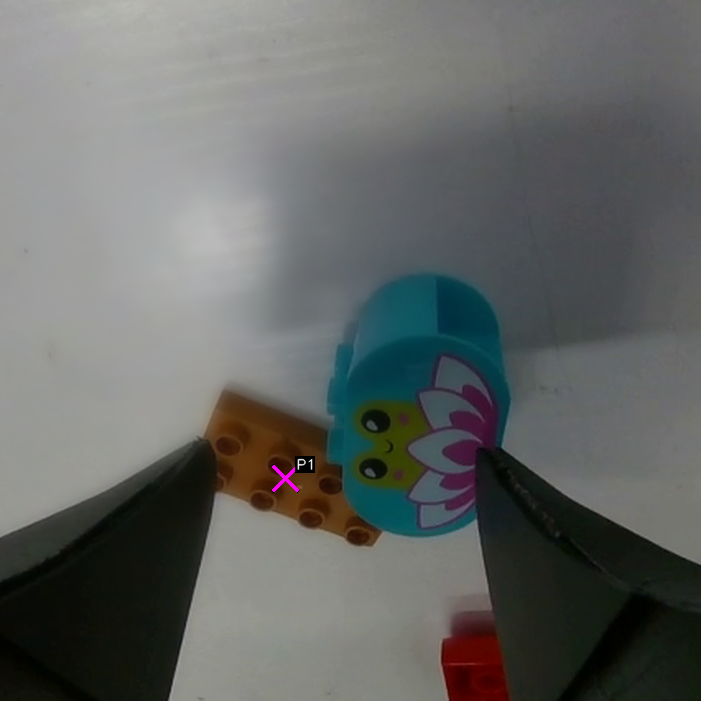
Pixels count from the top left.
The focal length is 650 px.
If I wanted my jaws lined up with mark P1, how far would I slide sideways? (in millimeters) Left by 19 mm
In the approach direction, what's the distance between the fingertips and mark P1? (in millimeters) 20 mm
